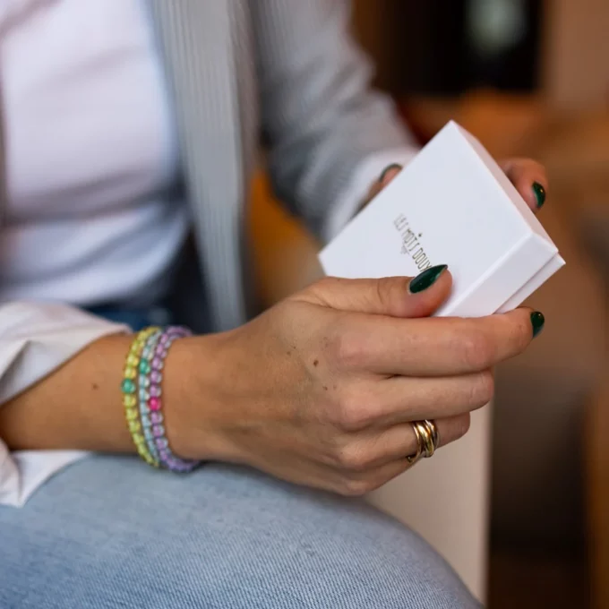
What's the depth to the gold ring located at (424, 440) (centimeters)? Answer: 45.0
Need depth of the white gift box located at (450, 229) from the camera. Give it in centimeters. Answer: 45.8
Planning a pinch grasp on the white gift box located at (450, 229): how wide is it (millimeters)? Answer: 91
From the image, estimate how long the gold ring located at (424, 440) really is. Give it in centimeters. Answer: 2.0
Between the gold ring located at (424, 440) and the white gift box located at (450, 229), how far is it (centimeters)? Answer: 9.4
